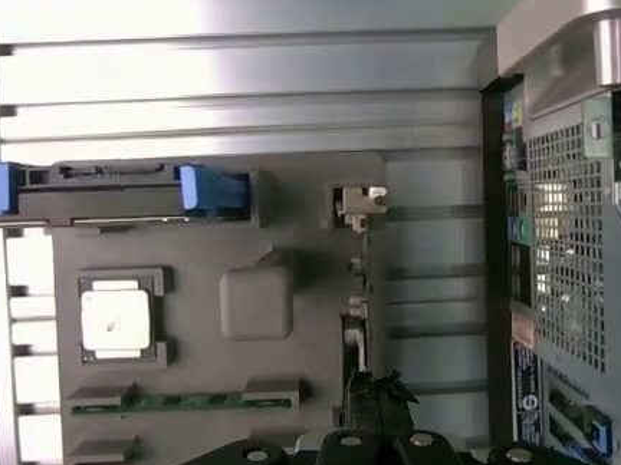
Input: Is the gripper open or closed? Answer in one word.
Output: Closed
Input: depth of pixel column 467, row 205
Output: I'd estimate 376 mm.
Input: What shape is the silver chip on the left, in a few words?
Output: Roughly square with rounded corners
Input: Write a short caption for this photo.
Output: Computer parts beside a metal case
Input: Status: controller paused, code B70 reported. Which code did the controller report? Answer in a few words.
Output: B70
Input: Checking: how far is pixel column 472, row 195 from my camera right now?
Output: The depth is 376 mm.
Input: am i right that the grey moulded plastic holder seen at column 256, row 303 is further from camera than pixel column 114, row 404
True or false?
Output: false
